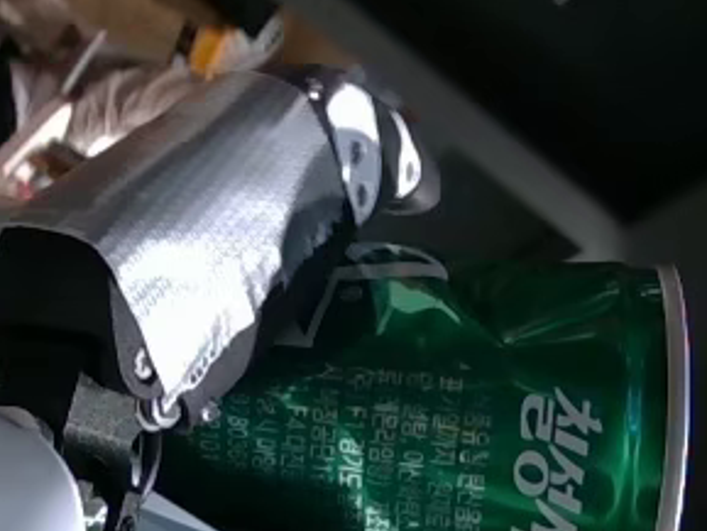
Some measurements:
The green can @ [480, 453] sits 124 millimeters from the camera.
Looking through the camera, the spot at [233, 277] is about 115 millimeters away.
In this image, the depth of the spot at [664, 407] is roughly 120 millimeters.
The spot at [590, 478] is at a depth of 119 millimeters.
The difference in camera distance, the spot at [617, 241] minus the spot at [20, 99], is 1285 millimeters.
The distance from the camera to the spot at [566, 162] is 3234 millimeters.
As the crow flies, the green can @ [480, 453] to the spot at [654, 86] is 2979 millimeters.
